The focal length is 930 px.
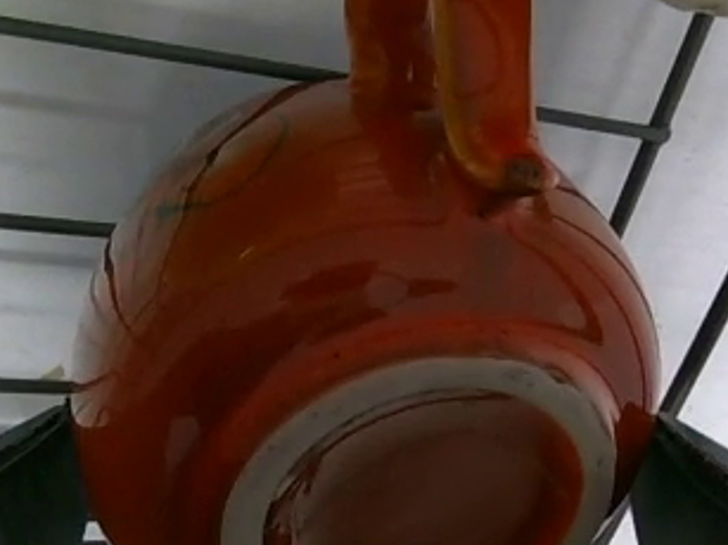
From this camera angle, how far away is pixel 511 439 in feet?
0.373

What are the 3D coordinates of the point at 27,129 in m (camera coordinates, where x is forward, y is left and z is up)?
(0.160, 0.057, 0.024)

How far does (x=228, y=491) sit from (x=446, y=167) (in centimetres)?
4.6

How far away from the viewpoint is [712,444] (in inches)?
4.86

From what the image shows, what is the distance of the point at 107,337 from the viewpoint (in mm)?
115

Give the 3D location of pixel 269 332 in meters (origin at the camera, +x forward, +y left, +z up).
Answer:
(0.104, 0.011, -0.007)

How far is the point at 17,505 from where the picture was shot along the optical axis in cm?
11.9

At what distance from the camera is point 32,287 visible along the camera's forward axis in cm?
17.5

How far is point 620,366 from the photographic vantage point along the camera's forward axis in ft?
0.385

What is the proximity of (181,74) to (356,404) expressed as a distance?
8.0cm

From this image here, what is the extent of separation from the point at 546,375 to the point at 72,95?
96mm

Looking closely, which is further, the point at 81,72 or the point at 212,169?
the point at 81,72

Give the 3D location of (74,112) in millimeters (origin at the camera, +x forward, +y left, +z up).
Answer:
(161, 49, 27)

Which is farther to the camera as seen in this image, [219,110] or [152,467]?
[219,110]

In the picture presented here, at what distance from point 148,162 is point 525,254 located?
0.275 ft

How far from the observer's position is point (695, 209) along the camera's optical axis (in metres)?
0.204

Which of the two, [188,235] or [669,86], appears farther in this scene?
[669,86]

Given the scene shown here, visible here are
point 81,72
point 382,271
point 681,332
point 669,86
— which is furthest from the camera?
point 681,332

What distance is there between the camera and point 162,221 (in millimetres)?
117

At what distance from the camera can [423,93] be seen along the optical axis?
0.123 m

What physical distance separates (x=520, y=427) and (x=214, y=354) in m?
0.038

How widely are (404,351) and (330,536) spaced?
0.093 feet

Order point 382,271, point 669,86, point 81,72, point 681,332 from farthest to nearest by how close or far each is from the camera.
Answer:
point 681,332 → point 669,86 → point 81,72 → point 382,271
